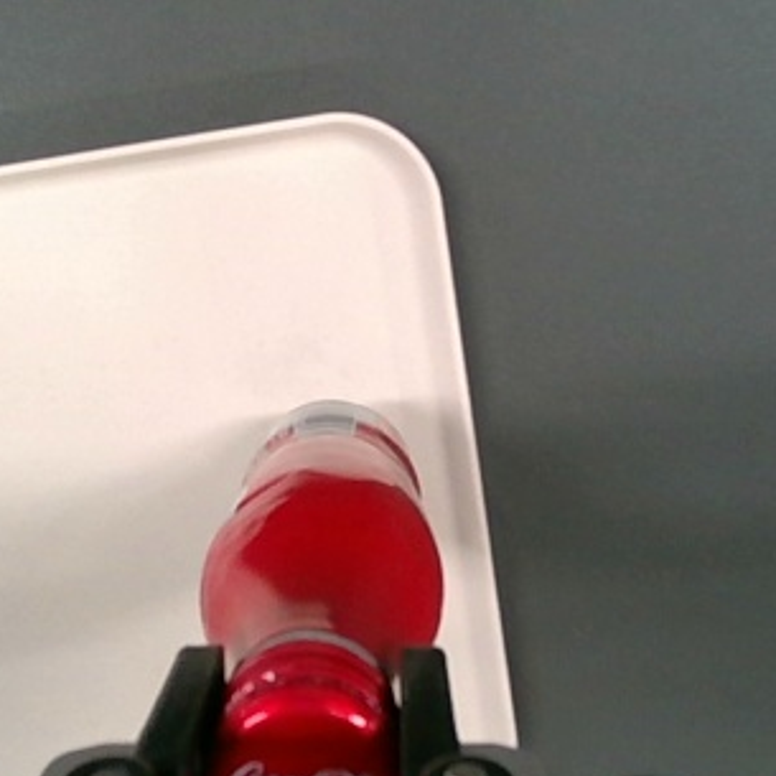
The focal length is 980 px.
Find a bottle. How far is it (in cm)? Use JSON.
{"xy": [324, 581], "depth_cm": 15.8}
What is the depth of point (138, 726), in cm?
33.3
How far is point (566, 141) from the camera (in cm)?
30.7
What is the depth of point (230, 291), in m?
0.306
